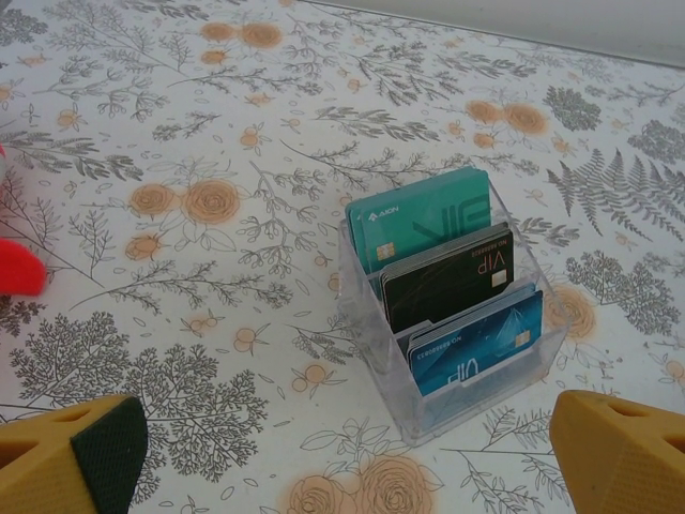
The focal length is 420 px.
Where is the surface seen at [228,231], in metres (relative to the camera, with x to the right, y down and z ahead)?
(-0.076, -0.018, 0.291)

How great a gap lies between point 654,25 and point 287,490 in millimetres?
630

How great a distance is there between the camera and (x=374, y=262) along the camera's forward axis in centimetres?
23.4

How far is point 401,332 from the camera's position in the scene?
214 millimetres

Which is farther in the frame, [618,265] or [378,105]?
[378,105]

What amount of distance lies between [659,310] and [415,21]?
0.360 metres

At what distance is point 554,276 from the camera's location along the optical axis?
30.6 centimetres

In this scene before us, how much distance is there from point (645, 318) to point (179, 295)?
1.056ft

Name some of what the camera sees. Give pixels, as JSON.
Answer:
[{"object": "clear stand", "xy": [482, 407]}]

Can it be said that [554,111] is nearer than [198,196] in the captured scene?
No

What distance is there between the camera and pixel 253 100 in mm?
358

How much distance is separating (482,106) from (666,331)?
23.7cm

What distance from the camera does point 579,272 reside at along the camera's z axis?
31.1cm

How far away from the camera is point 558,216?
1.101ft

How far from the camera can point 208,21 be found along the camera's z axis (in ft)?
1.328

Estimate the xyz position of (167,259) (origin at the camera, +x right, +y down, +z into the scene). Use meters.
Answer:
(-0.112, 0.002, 0.275)

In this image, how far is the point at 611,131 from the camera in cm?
39.9

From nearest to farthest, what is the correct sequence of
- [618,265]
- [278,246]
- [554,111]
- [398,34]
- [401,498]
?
[401,498]
[278,246]
[618,265]
[554,111]
[398,34]
